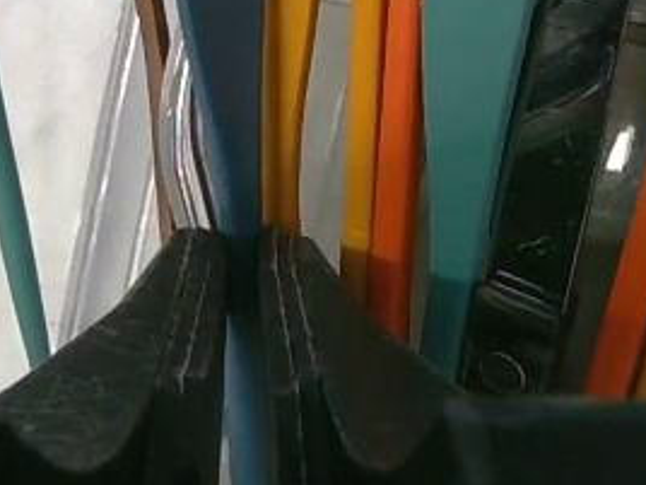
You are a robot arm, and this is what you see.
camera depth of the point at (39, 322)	21.8 cm
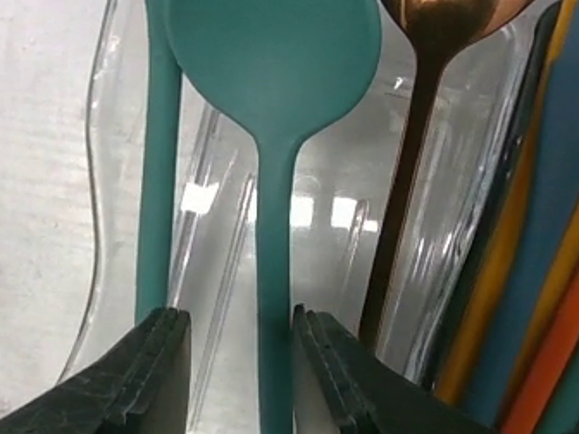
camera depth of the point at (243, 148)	19.5 cm
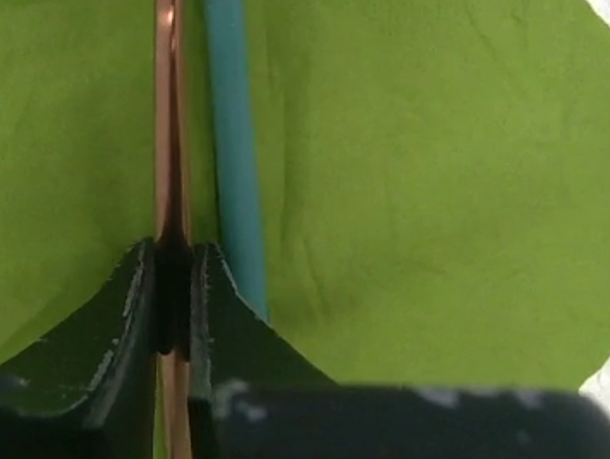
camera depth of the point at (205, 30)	13.7 cm
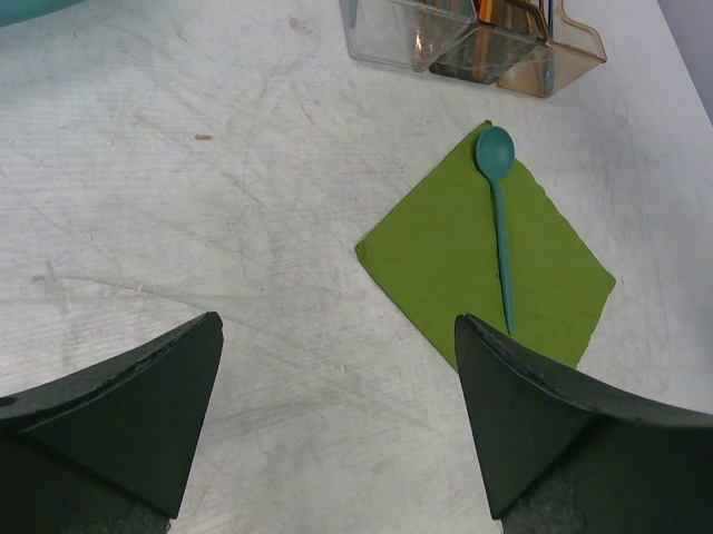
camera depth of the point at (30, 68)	24.1 cm
